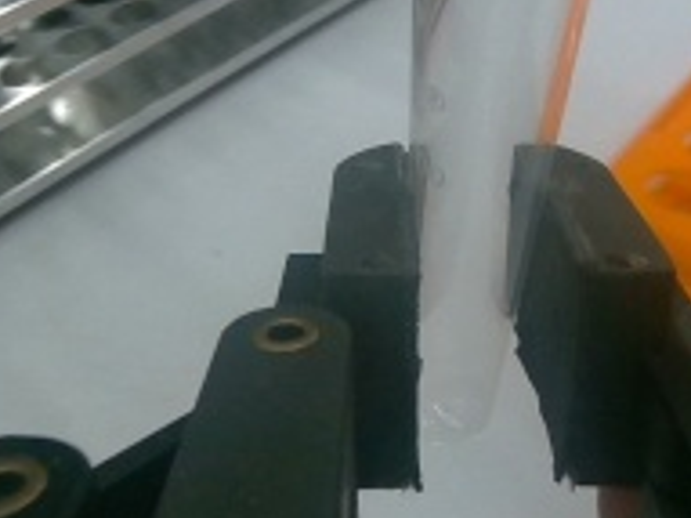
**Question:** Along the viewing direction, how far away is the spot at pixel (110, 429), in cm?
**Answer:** Approximately 22.7 cm.

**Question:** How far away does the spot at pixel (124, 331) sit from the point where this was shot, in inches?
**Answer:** Approximately 9.9 in.

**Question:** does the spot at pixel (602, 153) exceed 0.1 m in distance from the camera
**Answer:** Yes.

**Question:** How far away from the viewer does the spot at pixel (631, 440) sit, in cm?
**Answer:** Approximately 8.2 cm.

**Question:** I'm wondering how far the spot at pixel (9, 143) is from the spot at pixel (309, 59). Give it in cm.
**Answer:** Approximately 12.7 cm.

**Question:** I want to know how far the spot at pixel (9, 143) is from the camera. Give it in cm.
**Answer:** Approximately 27.7 cm.

